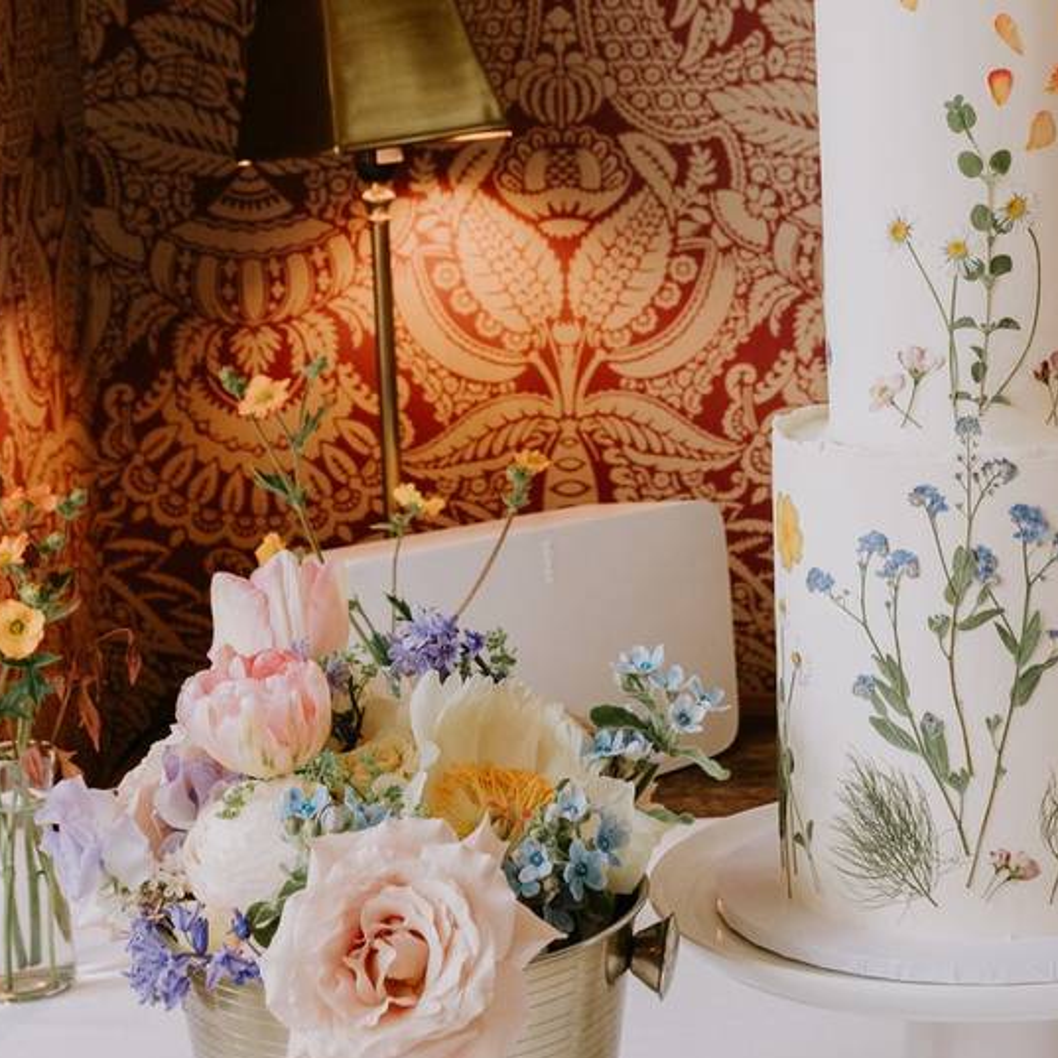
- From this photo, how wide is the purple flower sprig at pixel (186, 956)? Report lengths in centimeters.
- Approximately 5.0 centimeters.
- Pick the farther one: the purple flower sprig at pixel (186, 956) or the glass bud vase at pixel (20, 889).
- The glass bud vase.
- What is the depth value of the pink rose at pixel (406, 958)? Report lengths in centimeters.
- Approximately 132.2 centimeters.
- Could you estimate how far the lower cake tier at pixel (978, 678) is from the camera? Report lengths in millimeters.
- Approximately 1481 millimeters.
